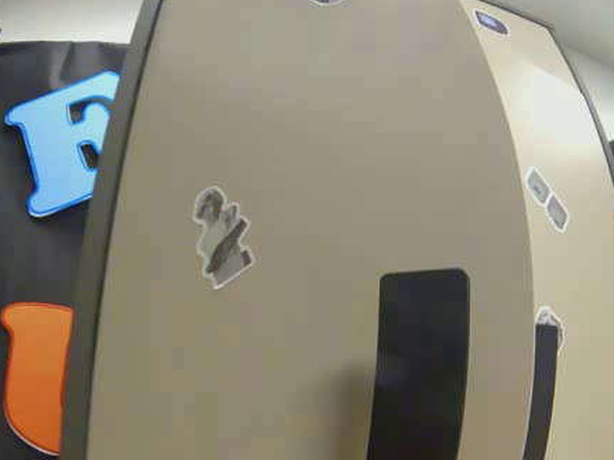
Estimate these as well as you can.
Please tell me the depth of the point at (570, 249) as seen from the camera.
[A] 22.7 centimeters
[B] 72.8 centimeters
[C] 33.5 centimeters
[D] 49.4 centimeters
[C]
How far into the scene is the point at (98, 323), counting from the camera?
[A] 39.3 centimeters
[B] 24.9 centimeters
[B]
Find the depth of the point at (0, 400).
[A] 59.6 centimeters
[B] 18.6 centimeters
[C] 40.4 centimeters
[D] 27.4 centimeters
[A]
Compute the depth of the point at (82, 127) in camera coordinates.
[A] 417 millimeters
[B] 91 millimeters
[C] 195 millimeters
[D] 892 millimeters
[D]
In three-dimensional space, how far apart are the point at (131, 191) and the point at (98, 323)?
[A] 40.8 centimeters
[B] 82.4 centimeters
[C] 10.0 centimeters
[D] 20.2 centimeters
[C]
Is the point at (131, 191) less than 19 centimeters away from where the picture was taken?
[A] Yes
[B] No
[B]
